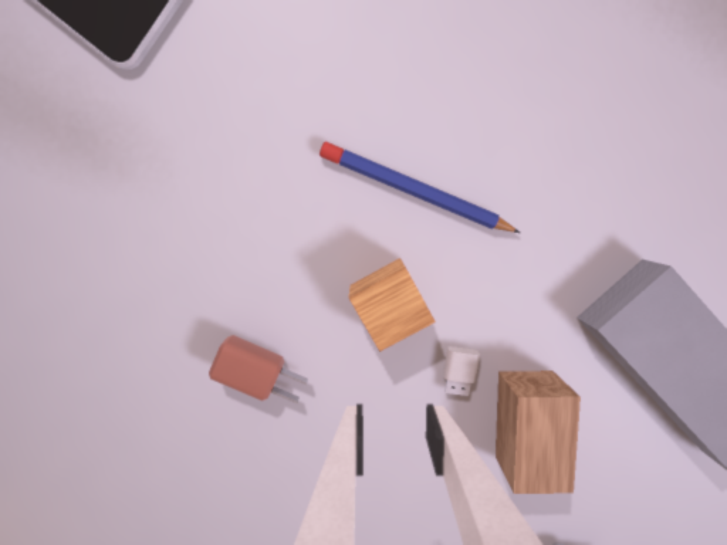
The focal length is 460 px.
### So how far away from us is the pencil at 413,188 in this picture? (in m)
It's about 0.249 metres away.

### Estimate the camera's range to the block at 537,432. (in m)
0.246 metres, roughly.

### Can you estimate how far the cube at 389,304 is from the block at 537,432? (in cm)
Around 10.6 centimetres, point to point.

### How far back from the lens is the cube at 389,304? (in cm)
I'd estimate 23.5 centimetres.

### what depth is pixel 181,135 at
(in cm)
About 25.2 centimetres from the camera.

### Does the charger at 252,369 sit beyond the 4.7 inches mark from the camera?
yes

